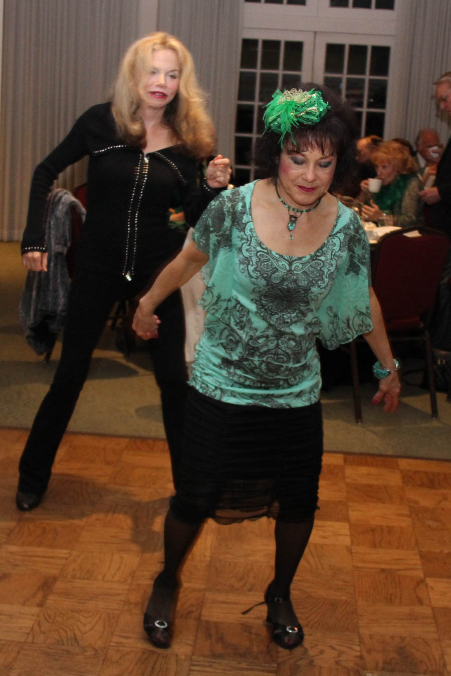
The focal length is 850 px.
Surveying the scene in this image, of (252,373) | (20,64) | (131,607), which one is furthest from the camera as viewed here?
(20,64)

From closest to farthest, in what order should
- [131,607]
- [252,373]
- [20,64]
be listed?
[252,373]
[131,607]
[20,64]

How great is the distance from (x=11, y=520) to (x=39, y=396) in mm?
1509

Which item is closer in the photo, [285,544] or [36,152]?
[285,544]

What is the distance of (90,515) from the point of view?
293 centimetres

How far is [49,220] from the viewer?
476cm

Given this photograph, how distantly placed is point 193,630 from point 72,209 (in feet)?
9.95

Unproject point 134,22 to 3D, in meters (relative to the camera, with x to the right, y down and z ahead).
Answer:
(-1.02, -3.56, 9.52)

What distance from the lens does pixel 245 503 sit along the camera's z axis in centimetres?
206

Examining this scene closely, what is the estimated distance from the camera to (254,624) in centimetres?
229

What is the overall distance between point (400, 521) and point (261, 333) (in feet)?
4.61

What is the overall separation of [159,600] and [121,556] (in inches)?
18.4

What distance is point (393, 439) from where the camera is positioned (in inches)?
155

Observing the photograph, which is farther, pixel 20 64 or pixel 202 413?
pixel 20 64

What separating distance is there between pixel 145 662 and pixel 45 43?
8753 mm

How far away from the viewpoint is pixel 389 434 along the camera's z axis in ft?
13.1

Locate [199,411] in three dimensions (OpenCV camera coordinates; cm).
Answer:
(-6, 17, 201)

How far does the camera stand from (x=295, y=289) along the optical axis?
1.86m

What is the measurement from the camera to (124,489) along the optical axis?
3.17 meters

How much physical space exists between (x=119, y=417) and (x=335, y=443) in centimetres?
103

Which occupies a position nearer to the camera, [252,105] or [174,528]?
[174,528]

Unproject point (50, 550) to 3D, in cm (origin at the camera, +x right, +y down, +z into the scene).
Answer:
(-55, 67, 264)

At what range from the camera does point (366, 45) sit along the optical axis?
950cm
